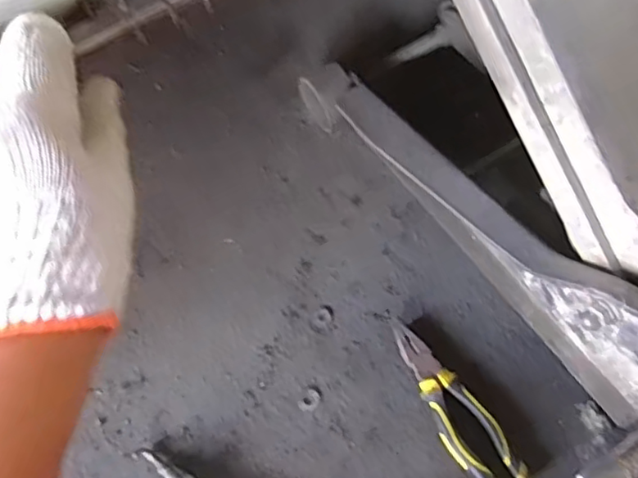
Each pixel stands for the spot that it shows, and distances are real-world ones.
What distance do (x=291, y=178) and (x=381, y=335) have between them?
0.24 m

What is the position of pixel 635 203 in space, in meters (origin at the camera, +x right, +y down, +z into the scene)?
(0.249, -0.028, 0.464)

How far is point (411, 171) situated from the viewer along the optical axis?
2.179ft

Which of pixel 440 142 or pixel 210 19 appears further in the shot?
pixel 210 19

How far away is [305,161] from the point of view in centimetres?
80.9

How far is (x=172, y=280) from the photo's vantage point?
29.64 inches

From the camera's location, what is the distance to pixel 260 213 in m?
0.78

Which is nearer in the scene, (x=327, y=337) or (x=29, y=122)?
(x=29, y=122)

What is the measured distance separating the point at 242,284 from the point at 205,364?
0.10 m

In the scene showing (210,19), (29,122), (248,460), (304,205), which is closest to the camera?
(29,122)

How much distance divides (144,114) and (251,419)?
477 mm

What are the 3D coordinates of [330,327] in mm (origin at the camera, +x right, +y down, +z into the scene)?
(14, 102, 696)

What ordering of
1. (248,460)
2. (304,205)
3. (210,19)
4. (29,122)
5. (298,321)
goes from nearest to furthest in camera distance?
(29,122) → (248,460) → (298,321) → (304,205) → (210,19)

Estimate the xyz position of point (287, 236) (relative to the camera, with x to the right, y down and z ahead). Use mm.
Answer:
(-39, -2, 757)

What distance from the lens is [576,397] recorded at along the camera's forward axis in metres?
0.62

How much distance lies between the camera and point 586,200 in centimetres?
51.4

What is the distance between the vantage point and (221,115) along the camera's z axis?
88.6cm

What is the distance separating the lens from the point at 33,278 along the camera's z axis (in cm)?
22.7

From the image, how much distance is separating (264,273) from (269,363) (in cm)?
11.0

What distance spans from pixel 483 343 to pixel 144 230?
449mm

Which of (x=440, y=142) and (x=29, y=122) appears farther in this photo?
(x=440, y=142)

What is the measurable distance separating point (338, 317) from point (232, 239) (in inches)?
6.87

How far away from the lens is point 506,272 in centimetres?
67.2
